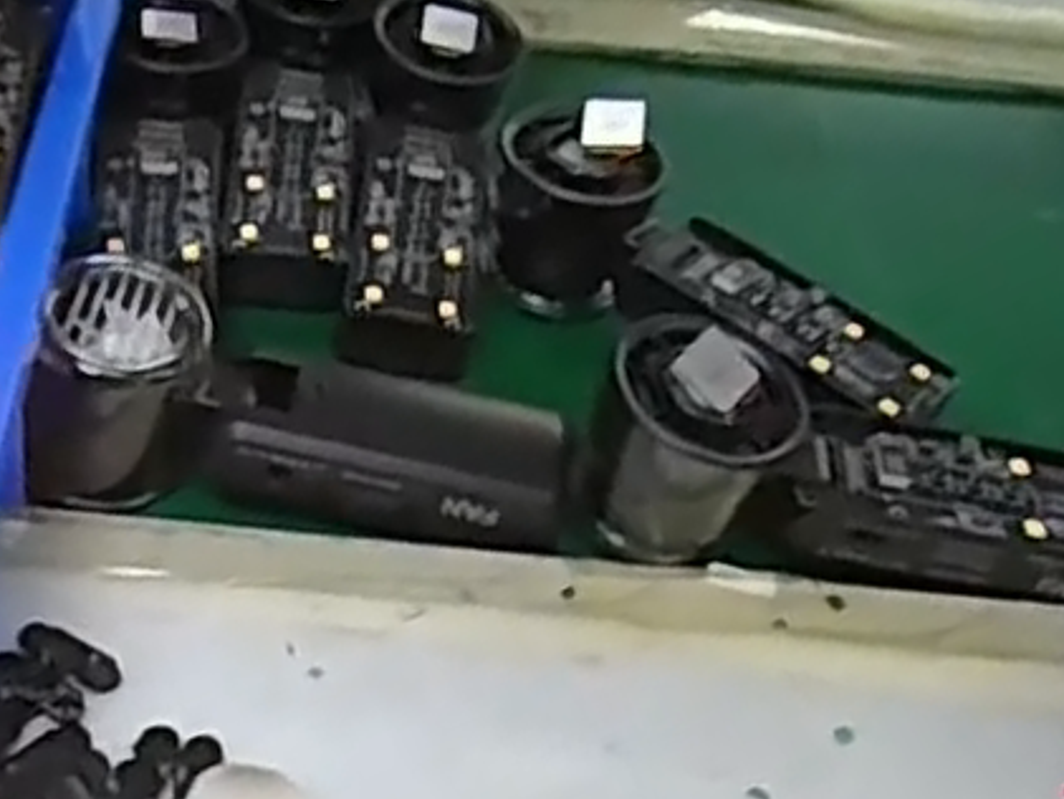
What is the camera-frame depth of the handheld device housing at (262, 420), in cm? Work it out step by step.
Edge pixels: (31, 375), (566, 427)
True size across the view ≈ 15.9 cm
Apparent size = √((566 − 31)² + (427 − 375)²) = 538 px
Focal length ≈ 1630 px
Distance = focal length × true size ÷ apparent size = 1630 × 15.9 ÷ 538 = 48.2 cm
